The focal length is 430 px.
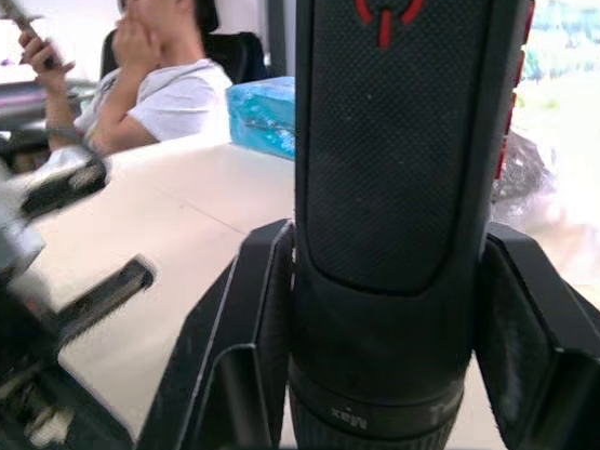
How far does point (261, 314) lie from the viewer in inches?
2.57

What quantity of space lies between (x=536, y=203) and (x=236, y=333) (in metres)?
0.315

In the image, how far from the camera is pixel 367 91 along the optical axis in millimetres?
62

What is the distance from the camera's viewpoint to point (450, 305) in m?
0.072

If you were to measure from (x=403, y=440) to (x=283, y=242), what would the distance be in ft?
0.149

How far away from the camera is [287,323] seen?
83mm

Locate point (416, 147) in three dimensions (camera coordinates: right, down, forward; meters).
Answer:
(0.017, -0.012, 0.062)

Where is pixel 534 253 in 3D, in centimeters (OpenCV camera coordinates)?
(4.1, 0.5, 7.2)

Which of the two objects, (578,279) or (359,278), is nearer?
(359,278)

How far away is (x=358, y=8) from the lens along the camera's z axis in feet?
0.193

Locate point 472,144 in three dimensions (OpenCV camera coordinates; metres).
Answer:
(0.026, -0.012, 0.061)

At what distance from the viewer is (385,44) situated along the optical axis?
59 mm

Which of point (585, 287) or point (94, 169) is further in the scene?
point (585, 287)

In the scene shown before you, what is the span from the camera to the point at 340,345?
3.05 inches

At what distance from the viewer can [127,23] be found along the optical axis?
0.931 metres

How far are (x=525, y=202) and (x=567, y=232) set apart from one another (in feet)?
0.117

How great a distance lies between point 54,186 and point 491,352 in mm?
135

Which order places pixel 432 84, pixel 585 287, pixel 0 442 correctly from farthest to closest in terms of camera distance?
1. pixel 585 287
2. pixel 0 442
3. pixel 432 84

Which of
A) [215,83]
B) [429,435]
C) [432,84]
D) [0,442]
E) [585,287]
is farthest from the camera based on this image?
[215,83]

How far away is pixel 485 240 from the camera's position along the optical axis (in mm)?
76

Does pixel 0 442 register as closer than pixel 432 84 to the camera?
No

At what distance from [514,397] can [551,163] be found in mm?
299

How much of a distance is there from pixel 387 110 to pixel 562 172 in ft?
0.994
